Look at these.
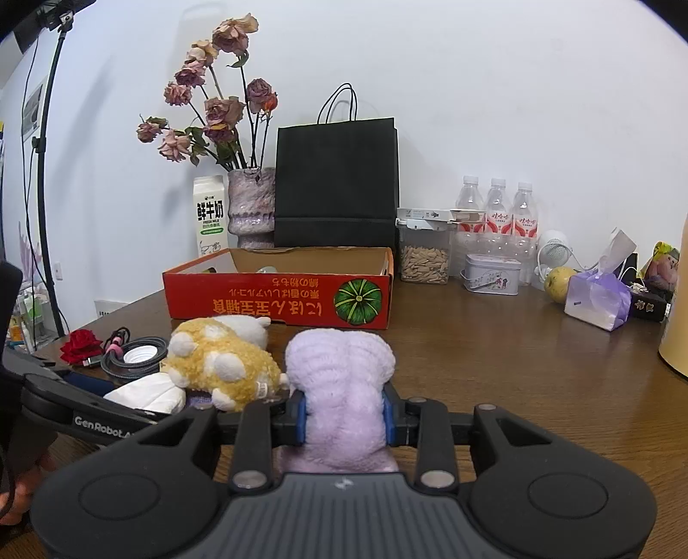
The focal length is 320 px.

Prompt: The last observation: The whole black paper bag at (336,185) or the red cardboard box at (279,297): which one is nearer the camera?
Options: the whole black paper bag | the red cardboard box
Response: the red cardboard box

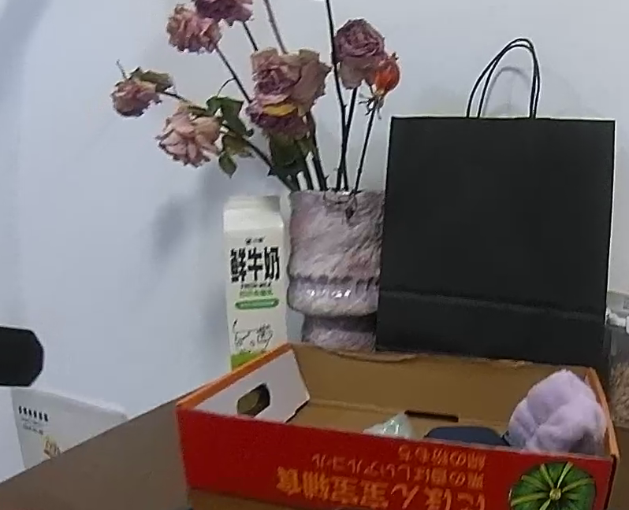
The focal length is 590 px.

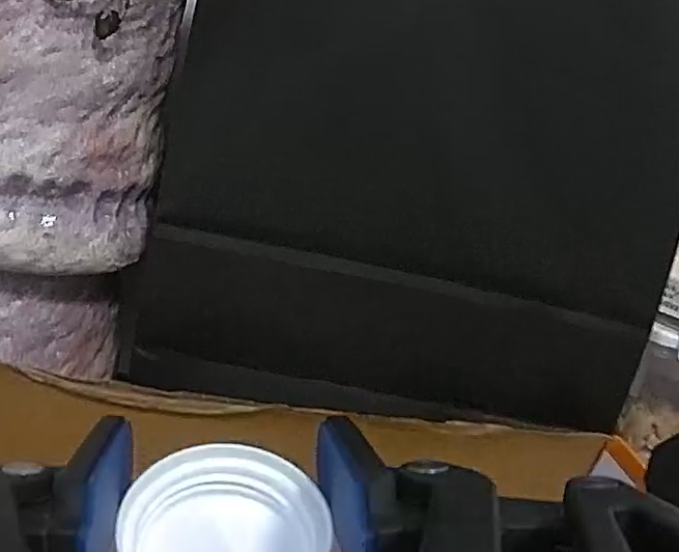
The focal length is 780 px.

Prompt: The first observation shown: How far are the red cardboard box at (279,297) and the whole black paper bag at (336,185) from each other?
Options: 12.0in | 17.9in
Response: 12.0in

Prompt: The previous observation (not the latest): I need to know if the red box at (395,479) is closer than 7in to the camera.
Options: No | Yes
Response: No

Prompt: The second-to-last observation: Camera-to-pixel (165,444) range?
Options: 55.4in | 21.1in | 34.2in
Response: 21.1in

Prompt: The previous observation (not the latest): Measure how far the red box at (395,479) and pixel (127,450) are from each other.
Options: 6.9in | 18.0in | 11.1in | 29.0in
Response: 11.1in

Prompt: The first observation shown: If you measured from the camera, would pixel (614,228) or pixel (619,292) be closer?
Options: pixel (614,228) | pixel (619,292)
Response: pixel (619,292)

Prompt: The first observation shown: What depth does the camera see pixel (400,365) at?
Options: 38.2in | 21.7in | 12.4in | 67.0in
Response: 12.4in

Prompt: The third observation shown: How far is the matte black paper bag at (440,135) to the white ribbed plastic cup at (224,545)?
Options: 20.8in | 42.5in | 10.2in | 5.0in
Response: 10.2in

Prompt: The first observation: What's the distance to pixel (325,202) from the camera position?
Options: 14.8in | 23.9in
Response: 23.9in

